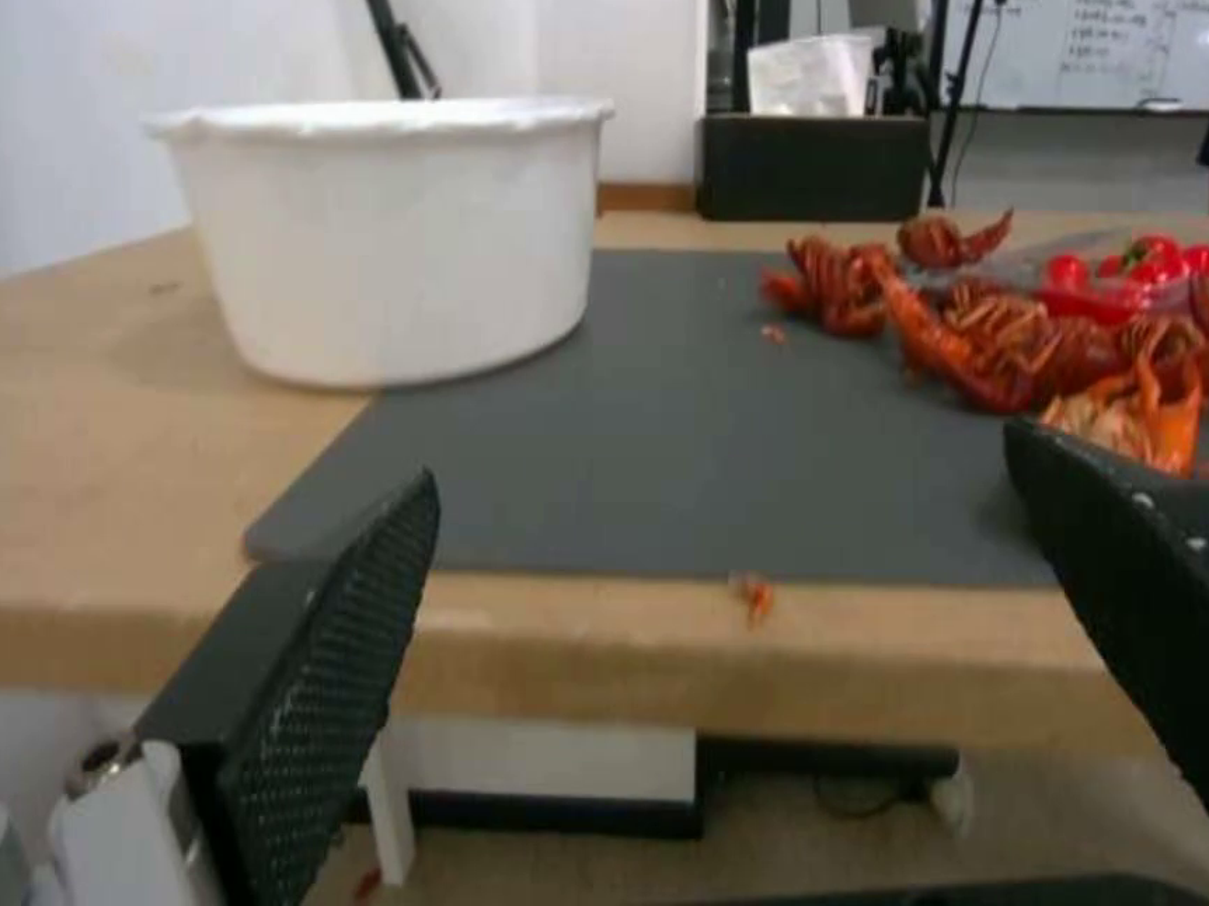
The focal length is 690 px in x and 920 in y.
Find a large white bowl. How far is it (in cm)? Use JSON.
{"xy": [394, 232], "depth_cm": 28.6}
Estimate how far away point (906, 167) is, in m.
0.682
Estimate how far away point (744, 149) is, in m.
0.668
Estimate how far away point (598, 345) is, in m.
0.369
